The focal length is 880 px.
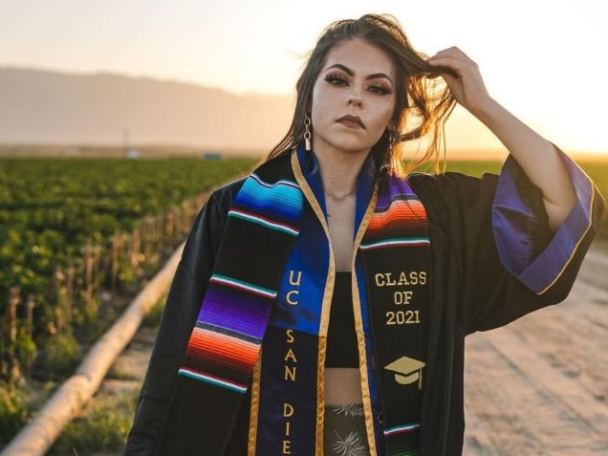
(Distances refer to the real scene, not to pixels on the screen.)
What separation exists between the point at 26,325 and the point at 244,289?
5.07m

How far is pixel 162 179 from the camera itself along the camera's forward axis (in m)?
34.2

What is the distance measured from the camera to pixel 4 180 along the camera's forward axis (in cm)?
3170

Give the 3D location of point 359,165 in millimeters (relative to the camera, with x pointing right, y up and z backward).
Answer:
(149, 166, -2355)

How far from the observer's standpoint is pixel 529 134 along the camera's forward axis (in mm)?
2282

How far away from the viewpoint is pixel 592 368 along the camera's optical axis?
21.0ft

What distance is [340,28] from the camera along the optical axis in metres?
2.37

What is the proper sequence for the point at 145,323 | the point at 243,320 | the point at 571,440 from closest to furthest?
the point at 243,320, the point at 571,440, the point at 145,323

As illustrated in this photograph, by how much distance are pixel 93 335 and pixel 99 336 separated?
0.64 feet

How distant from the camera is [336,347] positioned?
2.19 metres

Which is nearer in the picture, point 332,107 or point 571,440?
point 332,107

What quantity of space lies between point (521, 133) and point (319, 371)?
80 cm

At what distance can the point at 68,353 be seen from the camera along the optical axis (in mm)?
6709

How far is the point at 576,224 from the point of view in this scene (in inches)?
88.2

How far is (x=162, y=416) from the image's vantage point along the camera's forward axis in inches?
82.7

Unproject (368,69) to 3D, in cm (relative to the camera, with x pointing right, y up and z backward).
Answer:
(17, 41, -228)

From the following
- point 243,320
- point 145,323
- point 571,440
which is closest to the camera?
point 243,320

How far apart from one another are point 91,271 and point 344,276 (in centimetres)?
701

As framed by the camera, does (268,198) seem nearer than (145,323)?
Yes

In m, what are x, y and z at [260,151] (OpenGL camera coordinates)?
(-0.13, 0.23, -2.67)

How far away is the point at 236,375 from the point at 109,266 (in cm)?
840

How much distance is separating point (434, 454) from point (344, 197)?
692 mm

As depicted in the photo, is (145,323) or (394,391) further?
(145,323)
